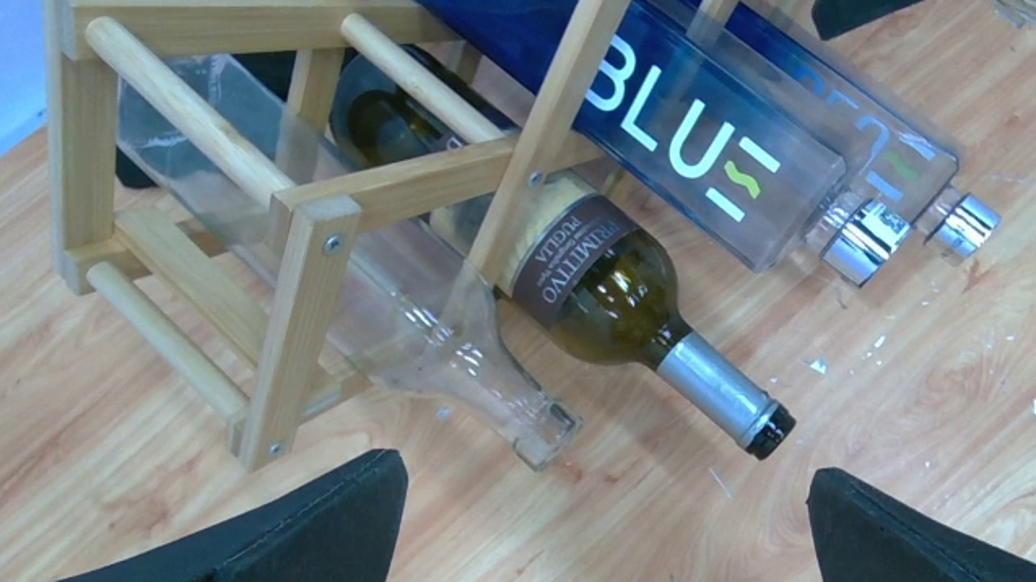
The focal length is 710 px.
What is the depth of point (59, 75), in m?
0.236
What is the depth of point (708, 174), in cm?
29.0
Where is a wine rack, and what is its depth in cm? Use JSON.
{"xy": [114, 30], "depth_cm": 22.4}
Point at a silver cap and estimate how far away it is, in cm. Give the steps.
Position in the image: (875, 231)
Opposite edges: (842, 273), (890, 211)
Size in the image = sqrt((890 - 842)^2 + (273 - 211)^2) = 78 px
Real size: about 3.0 cm
Distance from the camera = focal length * real size / size in the image = 710 * 3.0 / 78 = 27.3 cm
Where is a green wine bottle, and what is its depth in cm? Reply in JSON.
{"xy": [587, 277], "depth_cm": 33.2}
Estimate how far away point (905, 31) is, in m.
0.471
